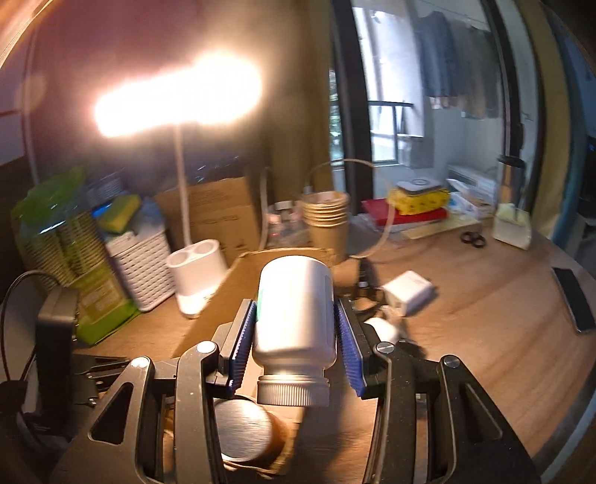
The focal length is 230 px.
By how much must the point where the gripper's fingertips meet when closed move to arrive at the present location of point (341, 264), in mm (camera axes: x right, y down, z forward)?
(80, -1, 260)

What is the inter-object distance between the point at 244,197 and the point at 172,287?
8.00 inches

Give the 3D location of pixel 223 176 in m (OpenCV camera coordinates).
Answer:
(-0.109, -0.103, 0.330)

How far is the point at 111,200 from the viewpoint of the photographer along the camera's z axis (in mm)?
396

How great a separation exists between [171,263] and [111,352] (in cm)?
18.5

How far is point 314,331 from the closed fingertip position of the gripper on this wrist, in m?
0.036

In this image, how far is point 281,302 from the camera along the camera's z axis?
4.11 inches

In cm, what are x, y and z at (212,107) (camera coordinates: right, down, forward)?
(-8.1, -13.5, 18.7)

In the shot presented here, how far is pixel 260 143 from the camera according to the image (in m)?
0.428

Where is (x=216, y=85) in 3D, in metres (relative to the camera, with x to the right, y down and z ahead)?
(-0.071, -0.144, 0.165)

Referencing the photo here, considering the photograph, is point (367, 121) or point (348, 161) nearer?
point (367, 121)

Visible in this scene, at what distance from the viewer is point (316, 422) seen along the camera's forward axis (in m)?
0.169

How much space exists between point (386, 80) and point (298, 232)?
2.477 m

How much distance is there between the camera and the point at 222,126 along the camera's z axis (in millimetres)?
380

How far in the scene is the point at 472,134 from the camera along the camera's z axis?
1.675 m

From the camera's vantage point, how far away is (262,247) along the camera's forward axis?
390 millimetres

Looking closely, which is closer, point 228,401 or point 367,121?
point 228,401

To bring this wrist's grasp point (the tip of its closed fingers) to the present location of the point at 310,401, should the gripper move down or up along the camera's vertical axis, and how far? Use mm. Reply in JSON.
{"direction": "down", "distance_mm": 28}

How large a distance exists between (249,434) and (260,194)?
0.346 metres

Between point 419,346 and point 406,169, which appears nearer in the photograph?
point 419,346

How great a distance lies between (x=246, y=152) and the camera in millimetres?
420

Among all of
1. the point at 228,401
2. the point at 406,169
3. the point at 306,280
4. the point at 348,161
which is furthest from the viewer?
the point at 406,169

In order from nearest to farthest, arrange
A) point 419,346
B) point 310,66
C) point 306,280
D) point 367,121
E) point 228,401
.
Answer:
point 306,280
point 228,401
point 419,346
point 310,66
point 367,121

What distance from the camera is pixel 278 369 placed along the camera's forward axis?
0.088m

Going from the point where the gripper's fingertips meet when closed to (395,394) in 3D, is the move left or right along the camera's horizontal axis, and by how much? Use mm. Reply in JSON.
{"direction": "right", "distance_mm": 29}

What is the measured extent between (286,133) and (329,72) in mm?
157

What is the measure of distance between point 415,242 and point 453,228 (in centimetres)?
11.5
